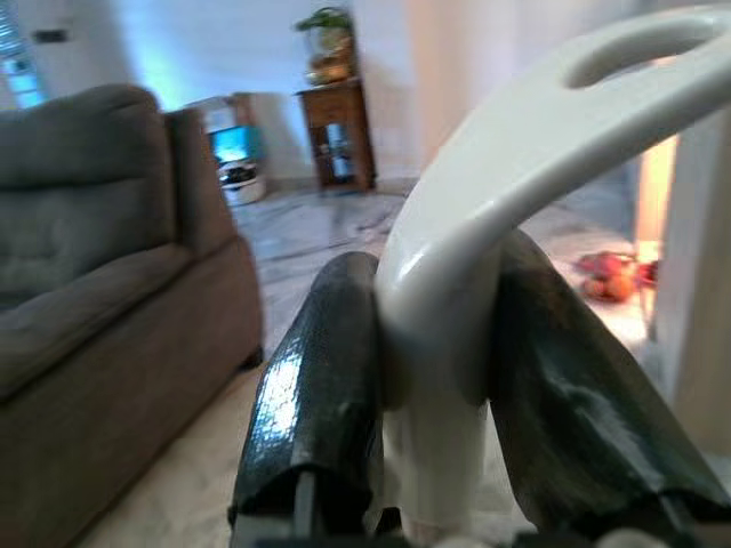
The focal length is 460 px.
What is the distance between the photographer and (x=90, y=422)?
94.2cm

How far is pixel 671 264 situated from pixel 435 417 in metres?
1.208

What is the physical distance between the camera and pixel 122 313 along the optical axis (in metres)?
1.001

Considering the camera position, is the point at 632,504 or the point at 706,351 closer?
the point at 632,504

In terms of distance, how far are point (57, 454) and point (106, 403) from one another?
0.120 metres

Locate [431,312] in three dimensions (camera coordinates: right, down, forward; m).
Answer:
(0.009, 0.006, 0.066)

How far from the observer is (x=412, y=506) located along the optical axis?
100 mm

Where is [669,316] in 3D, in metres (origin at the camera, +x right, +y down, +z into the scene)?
(0.690, 0.111, 1.045)

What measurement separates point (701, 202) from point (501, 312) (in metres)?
0.978

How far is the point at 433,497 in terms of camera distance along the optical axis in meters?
0.098

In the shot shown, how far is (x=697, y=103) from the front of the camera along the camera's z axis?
79mm

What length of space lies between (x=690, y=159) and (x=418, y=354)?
1.108 meters

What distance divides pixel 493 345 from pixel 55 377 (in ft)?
3.366

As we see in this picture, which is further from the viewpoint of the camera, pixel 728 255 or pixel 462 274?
pixel 728 255

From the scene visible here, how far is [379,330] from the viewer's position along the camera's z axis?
0.072 meters

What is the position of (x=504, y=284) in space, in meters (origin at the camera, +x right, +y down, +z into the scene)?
(0.021, 0.003, 0.071)

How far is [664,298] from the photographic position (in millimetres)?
1130

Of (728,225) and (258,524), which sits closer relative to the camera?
(258,524)

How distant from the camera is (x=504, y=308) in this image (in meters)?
0.068

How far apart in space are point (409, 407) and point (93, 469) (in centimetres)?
111.9

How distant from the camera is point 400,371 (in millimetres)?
75
